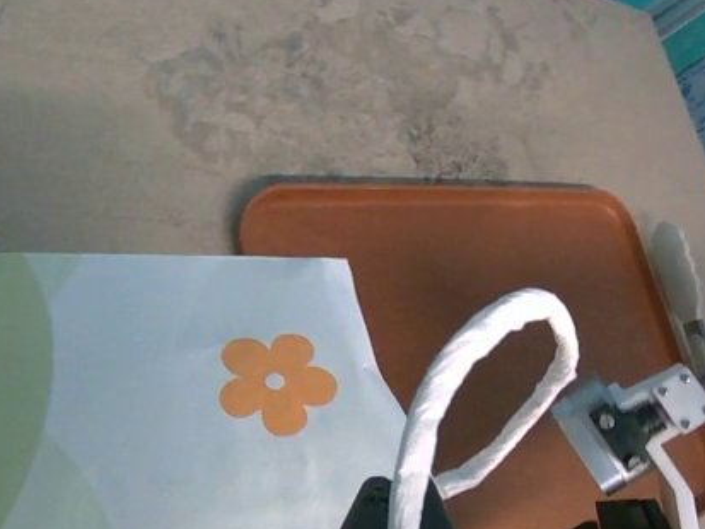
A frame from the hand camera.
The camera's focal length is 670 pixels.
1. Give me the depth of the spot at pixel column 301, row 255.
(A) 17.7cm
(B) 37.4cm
B
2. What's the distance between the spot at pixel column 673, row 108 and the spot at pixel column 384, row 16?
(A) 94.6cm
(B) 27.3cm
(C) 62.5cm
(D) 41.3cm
D
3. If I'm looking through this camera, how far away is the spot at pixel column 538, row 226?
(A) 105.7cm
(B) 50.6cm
B
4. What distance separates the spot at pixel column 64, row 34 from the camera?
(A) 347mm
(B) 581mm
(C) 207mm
A
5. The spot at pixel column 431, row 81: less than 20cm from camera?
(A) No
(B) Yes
A
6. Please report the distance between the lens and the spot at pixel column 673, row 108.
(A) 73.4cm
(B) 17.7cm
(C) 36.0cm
A
